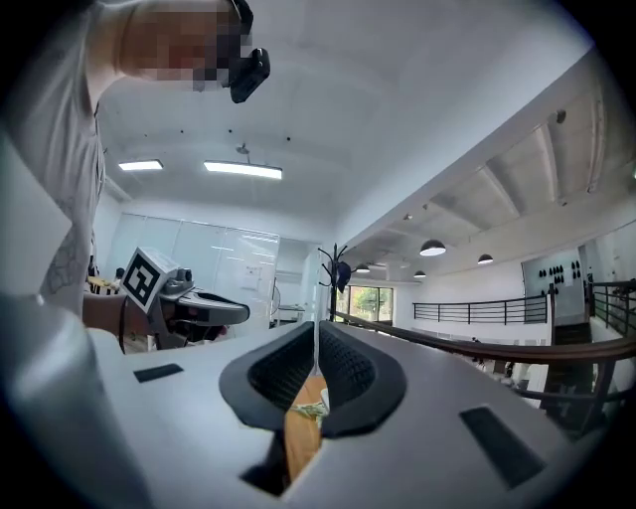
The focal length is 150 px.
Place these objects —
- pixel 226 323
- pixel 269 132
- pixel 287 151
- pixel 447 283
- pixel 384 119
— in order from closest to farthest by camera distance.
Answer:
pixel 226 323
pixel 384 119
pixel 269 132
pixel 287 151
pixel 447 283

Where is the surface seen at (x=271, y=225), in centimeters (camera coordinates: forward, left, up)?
(297.9, 97.6, 51.8)

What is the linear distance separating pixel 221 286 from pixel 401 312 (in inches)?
308.49

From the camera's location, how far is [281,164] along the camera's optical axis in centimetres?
267.2

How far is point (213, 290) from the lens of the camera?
2.378 meters

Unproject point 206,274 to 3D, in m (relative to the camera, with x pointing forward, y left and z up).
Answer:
(2.405, 2.118, -0.461)

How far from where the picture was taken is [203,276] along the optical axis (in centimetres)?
237.9

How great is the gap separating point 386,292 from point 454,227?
4.532 metres

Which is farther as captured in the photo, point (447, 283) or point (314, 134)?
point (447, 283)

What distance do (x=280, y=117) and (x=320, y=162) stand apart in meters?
1.052

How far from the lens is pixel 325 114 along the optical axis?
1.790m

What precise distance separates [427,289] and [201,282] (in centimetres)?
847.7

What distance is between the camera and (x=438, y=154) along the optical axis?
84.7cm

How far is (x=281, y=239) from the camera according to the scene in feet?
9.927

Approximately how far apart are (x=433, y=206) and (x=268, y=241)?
4.080m

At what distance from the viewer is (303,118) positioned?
186.3 cm

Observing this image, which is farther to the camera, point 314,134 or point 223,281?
point 223,281

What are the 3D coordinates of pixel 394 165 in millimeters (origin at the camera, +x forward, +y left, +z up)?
(1414, -817, 928)

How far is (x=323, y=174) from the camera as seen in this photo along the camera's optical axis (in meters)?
2.858

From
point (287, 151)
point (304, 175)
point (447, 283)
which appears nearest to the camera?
point (287, 151)

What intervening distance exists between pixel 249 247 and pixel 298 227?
1.072 m

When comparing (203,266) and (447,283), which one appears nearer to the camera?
(203,266)

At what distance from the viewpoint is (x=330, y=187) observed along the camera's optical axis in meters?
3.178
